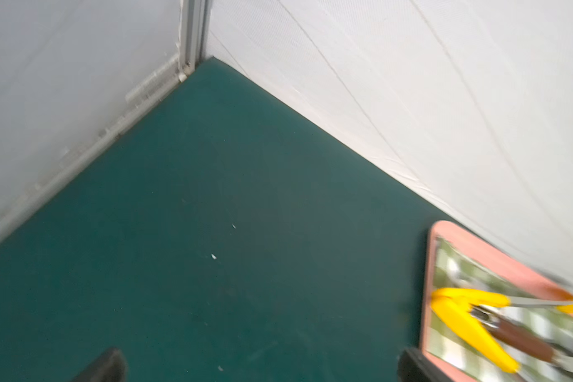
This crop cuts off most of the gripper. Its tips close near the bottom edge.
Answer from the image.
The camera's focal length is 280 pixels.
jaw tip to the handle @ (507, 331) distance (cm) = 36.0
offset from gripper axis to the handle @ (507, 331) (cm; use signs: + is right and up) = [27.7, -16.6]
